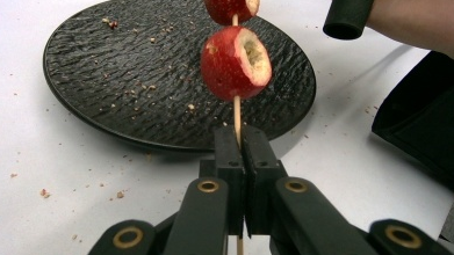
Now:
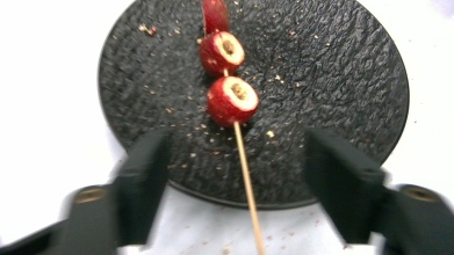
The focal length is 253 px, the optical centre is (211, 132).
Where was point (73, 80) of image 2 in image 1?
[31, 49]
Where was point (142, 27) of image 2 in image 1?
[105, 19]
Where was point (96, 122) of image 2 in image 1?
[38, 79]
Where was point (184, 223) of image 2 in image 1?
[87, 165]
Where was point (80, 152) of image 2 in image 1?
[11, 97]
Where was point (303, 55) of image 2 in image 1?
hidden
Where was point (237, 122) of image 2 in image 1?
moved
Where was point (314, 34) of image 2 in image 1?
hidden
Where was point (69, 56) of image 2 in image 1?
[35, 33]
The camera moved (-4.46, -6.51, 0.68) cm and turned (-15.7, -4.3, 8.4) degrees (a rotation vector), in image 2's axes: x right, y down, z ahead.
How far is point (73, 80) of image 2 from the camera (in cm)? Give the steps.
Match in image 1: (31, 49)
Lens distortion: small
Corrected for the turn = (31, 49) rotated by (15.7, 4.3, -8.4) degrees = (23, 0)
Parallax in y = 0 - 80 = -80 px
Pixels from centre = 0 - 132 = -132 px
Depth = (focal length * move down - pixels from centre * move ahead) / parallax = (253 * (-6.51) - (-132) * 0.68) / (-80) = (-1647.03 - (-89.76)) / (-80) = -1557.27 / (-80) = 19.5 cm
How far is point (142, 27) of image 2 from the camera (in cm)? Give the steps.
Match in image 1: (105, 19)
Lens distortion: small
Corrected for the turn = (105, 19) rotated by (15.7, 4.3, -8.4) degrees = (88, -53)
Parallax in y = -53 - 27 = -80 px
Pixels from centre = -53 - 132 = -185 px
Depth = (focal length * move down - pixels from centre * move ahead) / parallax = (253 * (-6.51) - (-185) * 0.68) / (-80) = (-1647.03 - (-125.8)) / (-80) = -1521.23 / (-80) = 19.0 cm
